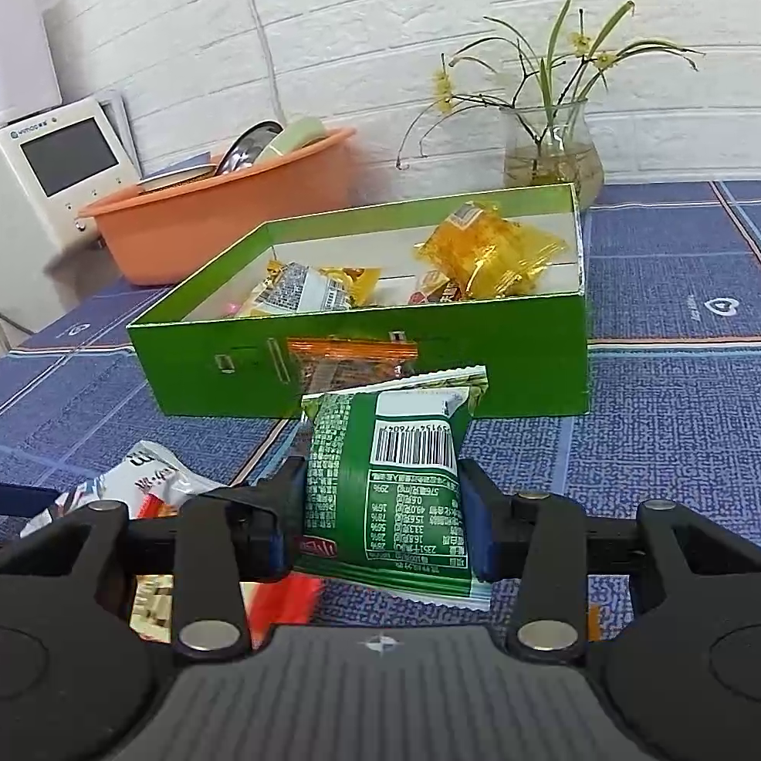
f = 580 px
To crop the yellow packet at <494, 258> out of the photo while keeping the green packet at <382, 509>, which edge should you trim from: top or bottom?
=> top
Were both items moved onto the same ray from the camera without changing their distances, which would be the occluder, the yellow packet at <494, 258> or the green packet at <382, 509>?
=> the green packet
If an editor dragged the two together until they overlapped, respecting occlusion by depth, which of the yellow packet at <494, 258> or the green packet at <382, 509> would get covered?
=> the yellow packet
